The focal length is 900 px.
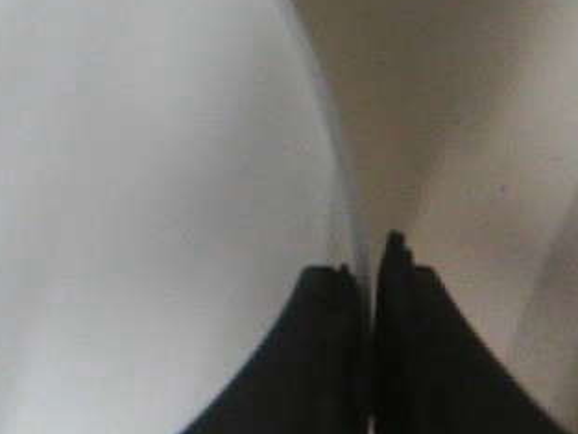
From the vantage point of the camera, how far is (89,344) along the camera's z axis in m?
0.167

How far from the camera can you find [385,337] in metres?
0.110

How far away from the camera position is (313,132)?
146mm

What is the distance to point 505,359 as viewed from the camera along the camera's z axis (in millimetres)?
149

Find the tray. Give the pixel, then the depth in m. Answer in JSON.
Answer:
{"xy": [554, 2], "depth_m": 0.135}

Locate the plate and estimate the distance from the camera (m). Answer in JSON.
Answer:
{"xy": [21, 152], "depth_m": 0.165}

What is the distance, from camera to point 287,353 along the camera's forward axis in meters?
0.098

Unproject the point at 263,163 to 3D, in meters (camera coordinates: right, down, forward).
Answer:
(-0.004, -0.009, 0.150)

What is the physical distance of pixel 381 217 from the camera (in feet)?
0.494

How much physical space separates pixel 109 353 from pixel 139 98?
0.045m

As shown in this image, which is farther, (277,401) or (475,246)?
(475,246)

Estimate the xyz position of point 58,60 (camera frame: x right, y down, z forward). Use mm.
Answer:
(-40, -27, 159)

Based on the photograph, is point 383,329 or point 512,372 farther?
point 512,372

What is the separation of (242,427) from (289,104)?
0.074 meters

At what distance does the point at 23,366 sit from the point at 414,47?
0.091m

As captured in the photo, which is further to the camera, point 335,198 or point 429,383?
point 335,198

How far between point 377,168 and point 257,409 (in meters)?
0.070

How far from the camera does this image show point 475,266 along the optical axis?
0.148 meters

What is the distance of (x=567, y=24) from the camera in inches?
5.32
